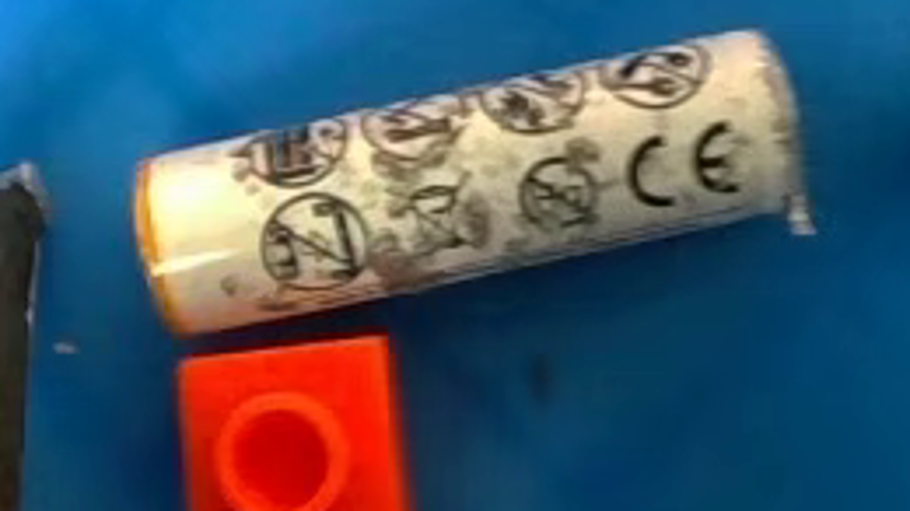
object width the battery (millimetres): 14
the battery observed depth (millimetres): 101
